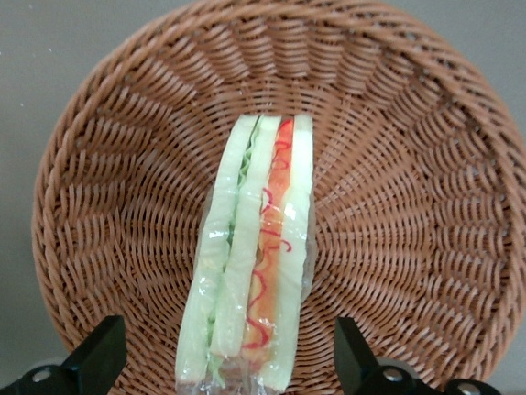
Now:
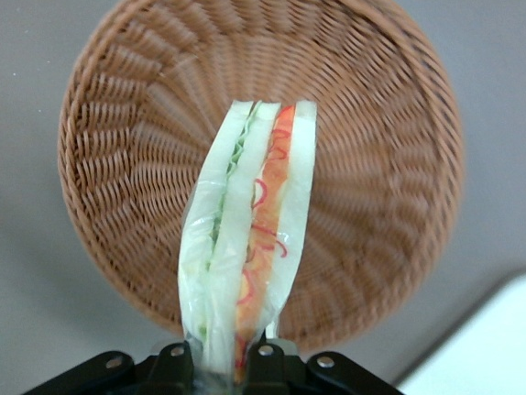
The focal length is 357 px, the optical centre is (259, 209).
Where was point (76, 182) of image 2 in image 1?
[54, 212]
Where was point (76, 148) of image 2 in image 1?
[66, 169]
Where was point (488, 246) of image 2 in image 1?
[505, 366]
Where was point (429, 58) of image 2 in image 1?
[518, 169]
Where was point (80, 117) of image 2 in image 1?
[82, 134]
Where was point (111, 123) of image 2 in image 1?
[117, 146]
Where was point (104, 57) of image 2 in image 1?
[135, 69]
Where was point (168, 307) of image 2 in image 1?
[135, 384]
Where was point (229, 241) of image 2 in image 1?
moved
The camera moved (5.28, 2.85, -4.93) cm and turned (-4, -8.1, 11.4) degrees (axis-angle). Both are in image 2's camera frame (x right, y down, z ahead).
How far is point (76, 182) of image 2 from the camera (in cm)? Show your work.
Match in image 1: (54, 212)
Lens distortion: small
Without the rotation = (54, 212) rotated by (4, 8.1, -11.4) degrees = (118, 221)
Parallax in x = 118 − 76 = 42 px
Pixels from centre = 118 − 259 = -141 px
Depth = (focal length × move right − pixels from centre × move ahead) ÷ parallax = (357 × 5.28 − (-141) × (-4.93)) ÷ 42 = (1884.96 − 695.13) ÷ 42 = 1189.83 ÷ 42 = 28.3 cm
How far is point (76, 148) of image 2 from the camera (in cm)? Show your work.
Match in image 1: (66, 169)
Lens distortion: small
Without the rotation = (66, 169) rotated by (4, 8.1, -11.4) degrees = (120, 179)
Parallax in x = 120 − 76 = 44 px
Pixels from centre = 120 − 259 = -139 px
Depth = (focal length × move right − pixels from centre × move ahead) ÷ parallax = (357 × 5.28 − (-139) × (-4.93)) ÷ 44 = (1884.96 − 685.27) ÷ 44 = 1199.69 ÷ 44 = 27.3 cm
